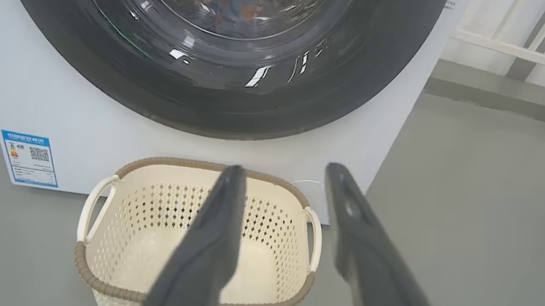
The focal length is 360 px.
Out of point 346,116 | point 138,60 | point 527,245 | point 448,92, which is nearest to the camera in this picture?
point 138,60

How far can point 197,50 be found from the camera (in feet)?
1.449

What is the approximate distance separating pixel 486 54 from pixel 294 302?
1.411 metres

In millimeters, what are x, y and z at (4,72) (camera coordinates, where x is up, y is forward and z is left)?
(99, 442, 329)

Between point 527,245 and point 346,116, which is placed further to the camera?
point 527,245

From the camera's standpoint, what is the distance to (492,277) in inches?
26.44

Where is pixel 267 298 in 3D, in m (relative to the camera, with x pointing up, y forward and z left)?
(-0.210, 0.546, 0.006)

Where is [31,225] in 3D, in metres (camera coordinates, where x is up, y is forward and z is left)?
(-0.107, 0.560, 0.357)

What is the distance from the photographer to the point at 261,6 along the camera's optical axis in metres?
0.431

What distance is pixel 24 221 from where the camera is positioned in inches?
22.16

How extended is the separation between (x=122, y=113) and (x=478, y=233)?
2.386 ft

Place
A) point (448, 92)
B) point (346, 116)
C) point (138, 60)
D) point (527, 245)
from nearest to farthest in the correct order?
point (138, 60) < point (346, 116) < point (527, 245) < point (448, 92)

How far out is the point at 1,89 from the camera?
18.08 inches

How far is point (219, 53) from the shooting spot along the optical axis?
450 mm

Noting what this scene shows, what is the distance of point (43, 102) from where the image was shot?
1.553 feet

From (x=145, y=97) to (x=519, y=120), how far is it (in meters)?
1.347

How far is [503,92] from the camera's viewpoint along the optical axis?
1280 mm

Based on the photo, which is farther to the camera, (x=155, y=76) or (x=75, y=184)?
(x=75, y=184)

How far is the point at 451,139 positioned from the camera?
102.6cm

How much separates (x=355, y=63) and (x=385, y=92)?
3.57 inches

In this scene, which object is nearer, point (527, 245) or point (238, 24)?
point (238, 24)

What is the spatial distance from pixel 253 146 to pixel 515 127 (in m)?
1.109

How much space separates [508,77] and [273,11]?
139.4 centimetres
